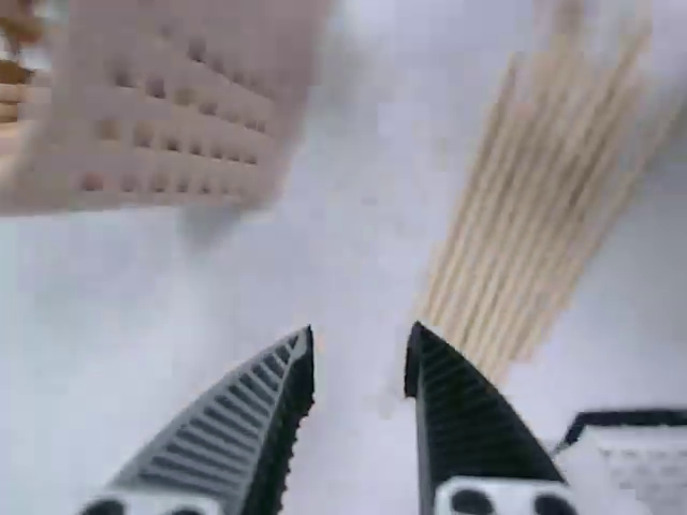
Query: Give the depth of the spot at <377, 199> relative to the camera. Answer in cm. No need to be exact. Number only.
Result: 25
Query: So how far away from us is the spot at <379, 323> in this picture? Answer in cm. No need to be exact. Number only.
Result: 27
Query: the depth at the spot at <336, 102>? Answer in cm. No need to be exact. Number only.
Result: 25
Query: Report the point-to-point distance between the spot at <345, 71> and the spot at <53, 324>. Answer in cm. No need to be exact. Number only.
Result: 25
